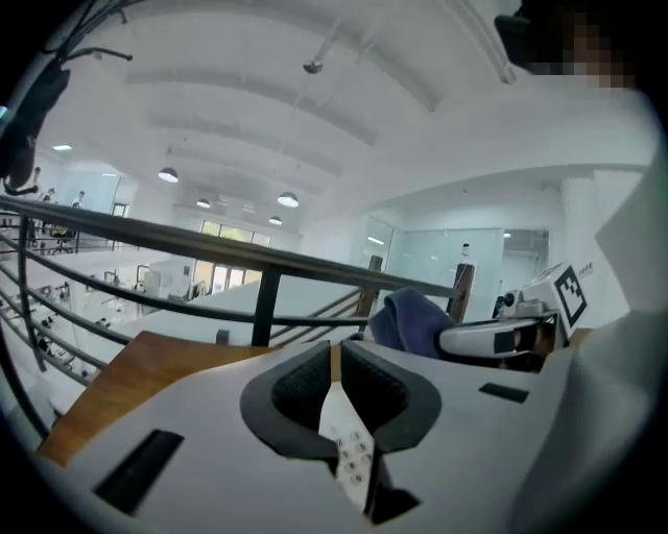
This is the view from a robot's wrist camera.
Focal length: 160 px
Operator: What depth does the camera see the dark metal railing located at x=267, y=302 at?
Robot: 0.495 m.
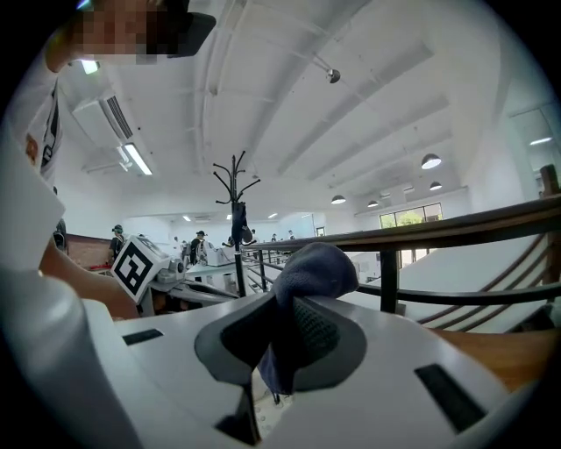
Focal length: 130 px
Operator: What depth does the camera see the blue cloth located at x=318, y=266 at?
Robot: 0.106 m.
